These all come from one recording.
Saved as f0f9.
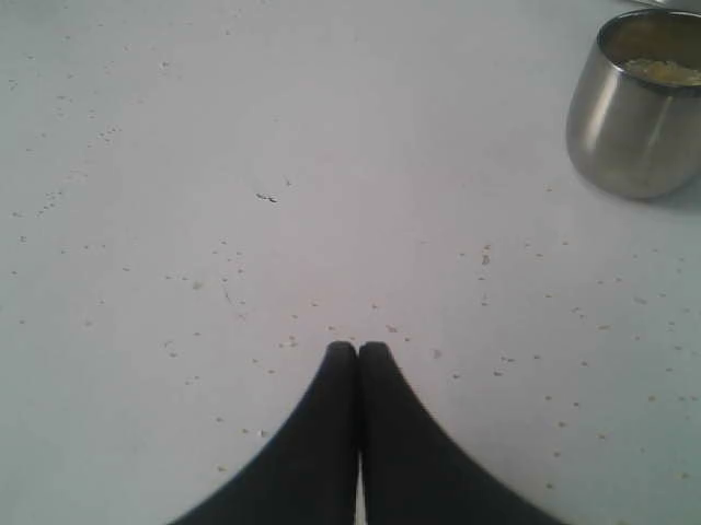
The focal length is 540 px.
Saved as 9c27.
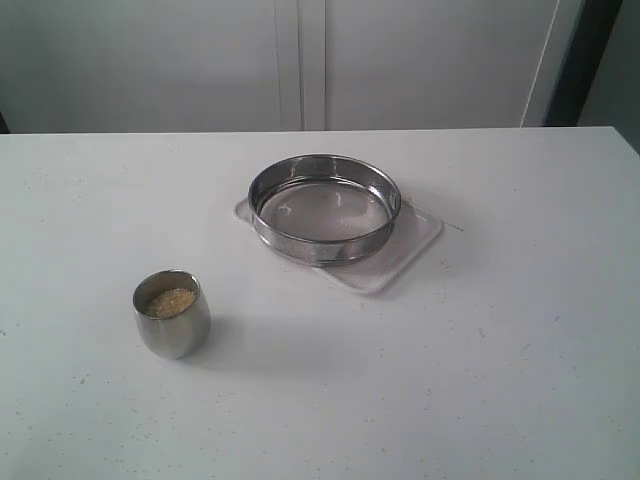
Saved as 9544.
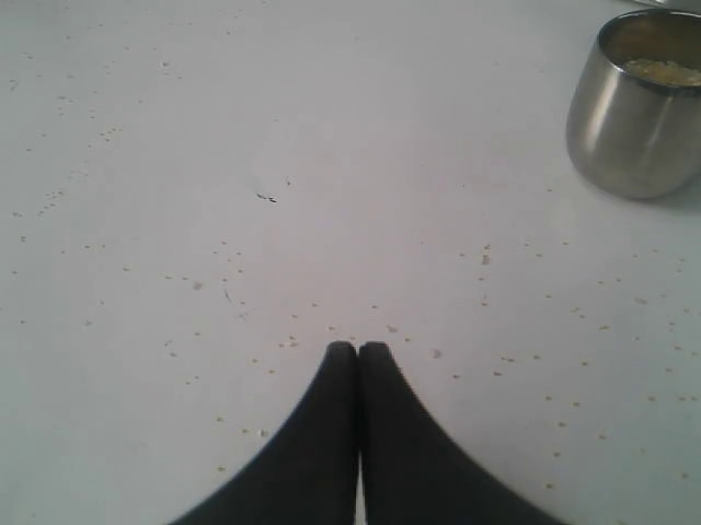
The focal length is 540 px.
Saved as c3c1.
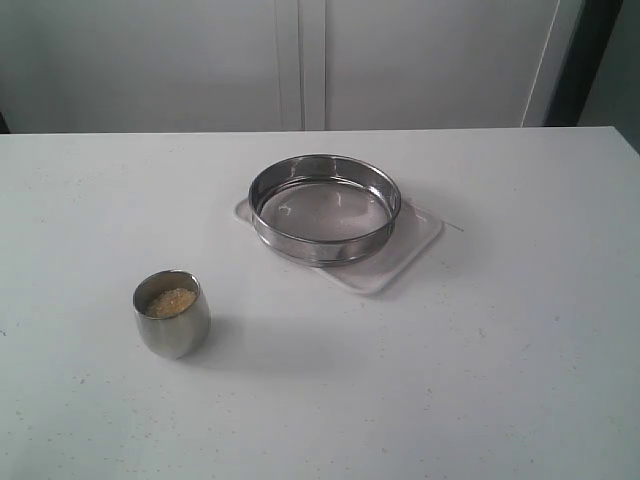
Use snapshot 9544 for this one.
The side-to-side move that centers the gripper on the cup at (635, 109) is 13 centimeters right.
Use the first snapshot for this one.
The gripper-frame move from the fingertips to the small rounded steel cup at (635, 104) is 13 centimeters right, 4 centimeters up and 15 centimeters forward.
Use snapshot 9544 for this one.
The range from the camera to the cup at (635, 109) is 24 centimeters.
